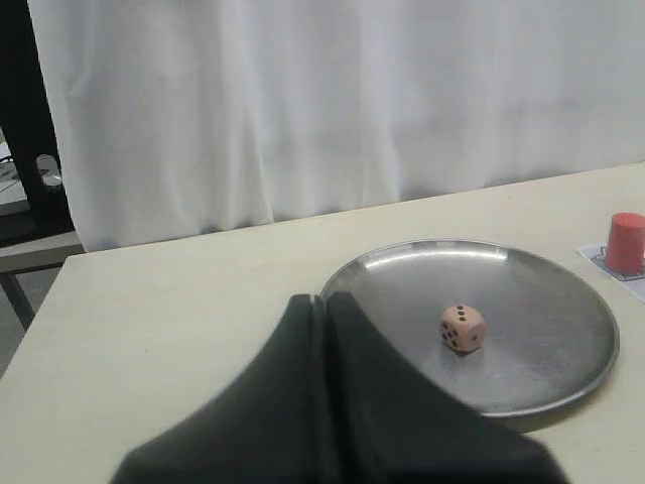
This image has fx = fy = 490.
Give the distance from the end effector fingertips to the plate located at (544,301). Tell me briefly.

Close to 0.401 meters.

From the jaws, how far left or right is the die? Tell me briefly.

0.113 meters right, approximately.

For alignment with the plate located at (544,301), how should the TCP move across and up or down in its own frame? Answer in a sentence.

It's 0.205 meters right and 0.161 meters down in the gripper's frame.

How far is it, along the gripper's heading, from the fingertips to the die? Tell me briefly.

0.243 meters or so.

